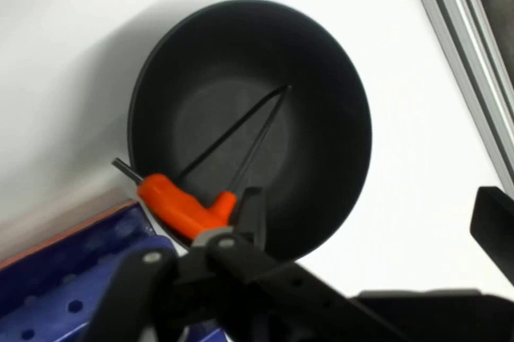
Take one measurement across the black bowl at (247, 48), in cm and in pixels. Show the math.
True span ≈ 17.3 cm
Opposite edges: (153, 51), (363, 182)
Span in the image = √((363 - 153)² + (182 - 51)²) = 248 px
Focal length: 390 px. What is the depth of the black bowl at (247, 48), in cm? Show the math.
Depth = focal length × true span / span in the image = 390 × 17.3 / 248 = 27.2 cm
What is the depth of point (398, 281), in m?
0.422
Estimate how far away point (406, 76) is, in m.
0.411
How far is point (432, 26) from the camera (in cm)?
42.3
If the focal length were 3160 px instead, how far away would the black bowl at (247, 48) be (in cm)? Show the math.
Depth = focal length × true span / span in the image = 3160 × 17.3 / 248 = 220.4 cm
